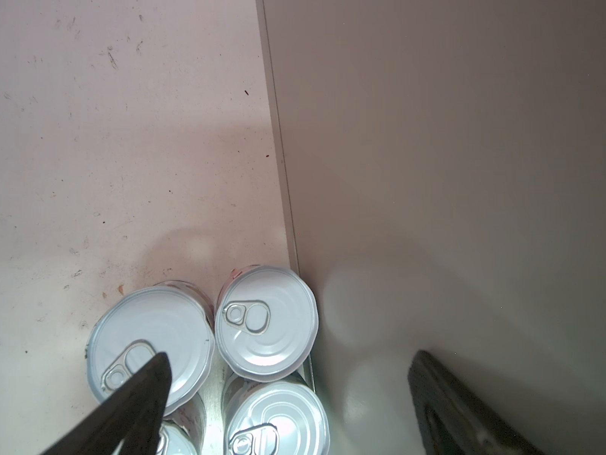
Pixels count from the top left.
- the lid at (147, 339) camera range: 158 millimetres
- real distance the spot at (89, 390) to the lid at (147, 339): 92 millimetres
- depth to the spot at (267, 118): 270 millimetres
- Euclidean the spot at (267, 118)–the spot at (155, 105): 110 millimetres
